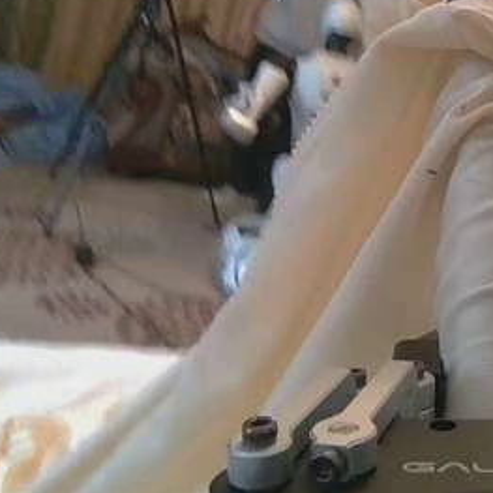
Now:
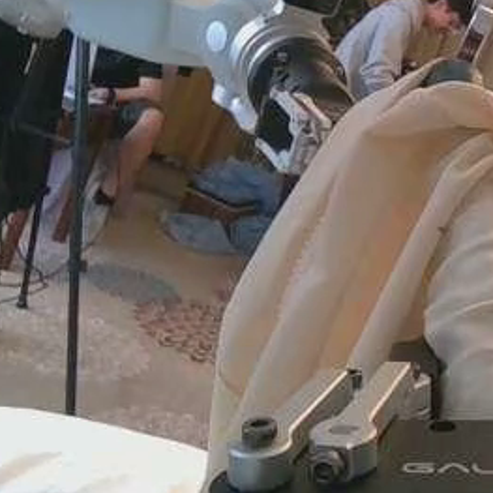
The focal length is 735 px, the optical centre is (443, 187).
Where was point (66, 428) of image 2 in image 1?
out of view
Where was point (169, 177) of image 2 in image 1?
out of view
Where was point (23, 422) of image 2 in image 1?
out of view
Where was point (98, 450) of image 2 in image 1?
out of view
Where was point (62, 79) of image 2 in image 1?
out of view
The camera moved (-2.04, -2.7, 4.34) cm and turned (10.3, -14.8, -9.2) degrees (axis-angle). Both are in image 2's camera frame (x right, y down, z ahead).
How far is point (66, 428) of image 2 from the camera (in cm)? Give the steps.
Match in image 1: out of view, so can't triangulate
Depth by eye ≈ 67.8 cm
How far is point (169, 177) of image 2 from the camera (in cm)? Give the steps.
Match in image 1: out of view, so can't triangulate
Depth by eye ≈ 443.3 cm
